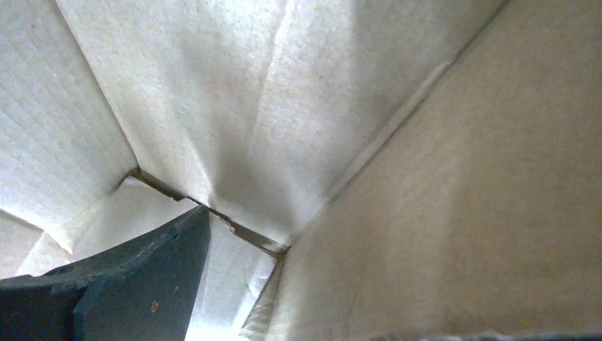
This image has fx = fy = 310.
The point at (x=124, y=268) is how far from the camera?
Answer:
0.075 meters.
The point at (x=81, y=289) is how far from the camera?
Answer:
0.060 meters.
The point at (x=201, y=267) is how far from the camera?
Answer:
0.132 meters.
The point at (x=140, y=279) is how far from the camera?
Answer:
0.081 meters.
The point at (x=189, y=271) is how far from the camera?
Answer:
0.116 meters.
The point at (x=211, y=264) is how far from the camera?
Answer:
0.165 meters.
